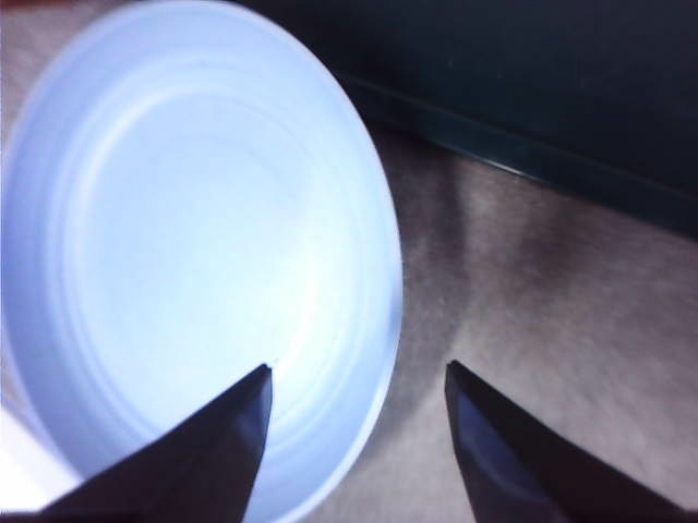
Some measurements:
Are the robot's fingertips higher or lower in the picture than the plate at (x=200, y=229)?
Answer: lower
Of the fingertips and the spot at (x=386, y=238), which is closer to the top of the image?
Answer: the spot at (x=386, y=238)
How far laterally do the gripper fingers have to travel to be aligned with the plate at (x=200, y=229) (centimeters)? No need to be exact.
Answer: 7 left
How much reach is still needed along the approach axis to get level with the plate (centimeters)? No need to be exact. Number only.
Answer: 9
